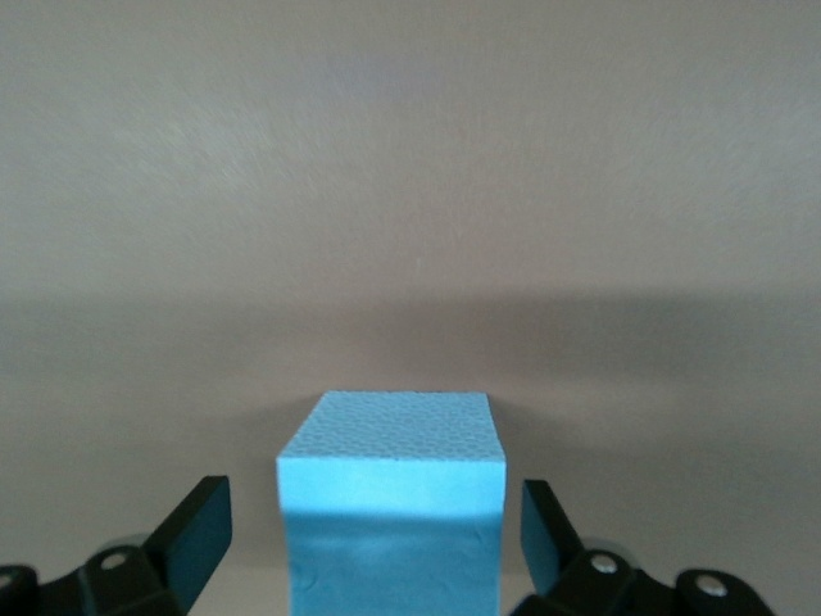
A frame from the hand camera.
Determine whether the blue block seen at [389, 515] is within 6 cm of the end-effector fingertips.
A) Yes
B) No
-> A)
